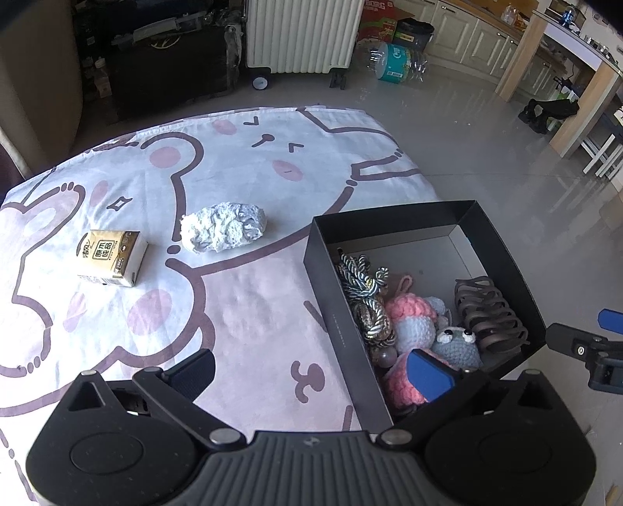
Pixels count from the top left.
A tight bounding box around the crumpled white tissue wad must grow to also include the gold tissue pack. Which side edge has to be pushed outward, the left or right one?
Answer: left
Looking from the camera, should the label 'the gold tissue pack is on the left of the crumpled white tissue wad' be rejected?
Answer: no
